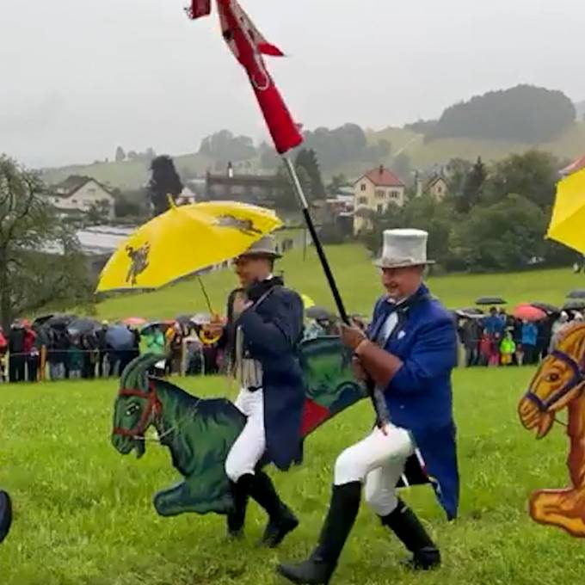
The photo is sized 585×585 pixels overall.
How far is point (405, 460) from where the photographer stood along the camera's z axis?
258 inches

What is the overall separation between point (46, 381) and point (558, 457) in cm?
1445

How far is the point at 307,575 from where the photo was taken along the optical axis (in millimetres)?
6441

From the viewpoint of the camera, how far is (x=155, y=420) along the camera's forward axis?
7629 millimetres

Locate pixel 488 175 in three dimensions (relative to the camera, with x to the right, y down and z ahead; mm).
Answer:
(12072, -7190, 74250)

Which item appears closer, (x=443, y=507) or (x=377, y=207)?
(x=443, y=507)

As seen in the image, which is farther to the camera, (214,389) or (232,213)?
(214,389)

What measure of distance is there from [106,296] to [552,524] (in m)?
57.4

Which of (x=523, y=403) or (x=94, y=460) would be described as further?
(x=94, y=460)

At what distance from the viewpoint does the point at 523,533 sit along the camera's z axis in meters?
7.59

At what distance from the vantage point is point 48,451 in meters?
10.7

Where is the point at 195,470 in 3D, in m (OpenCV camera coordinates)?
(-0.61, 1.12, 7.57)

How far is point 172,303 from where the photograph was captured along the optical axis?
64062 mm

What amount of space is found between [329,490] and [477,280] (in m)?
53.4

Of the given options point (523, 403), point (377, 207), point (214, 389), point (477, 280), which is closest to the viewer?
point (523, 403)

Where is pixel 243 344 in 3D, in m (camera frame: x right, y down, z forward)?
(-0.29, 0.31, 7.20)

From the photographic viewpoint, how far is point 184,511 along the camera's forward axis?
751 cm

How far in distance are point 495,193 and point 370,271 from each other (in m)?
9.08

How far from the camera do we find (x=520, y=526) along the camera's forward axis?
786cm

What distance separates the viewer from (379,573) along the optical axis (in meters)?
6.87

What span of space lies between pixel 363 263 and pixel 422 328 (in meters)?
58.0

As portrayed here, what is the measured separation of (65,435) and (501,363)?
16.3 m

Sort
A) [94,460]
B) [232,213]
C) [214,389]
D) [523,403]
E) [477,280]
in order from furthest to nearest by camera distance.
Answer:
[477,280]
[214,389]
[94,460]
[232,213]
[523,403]
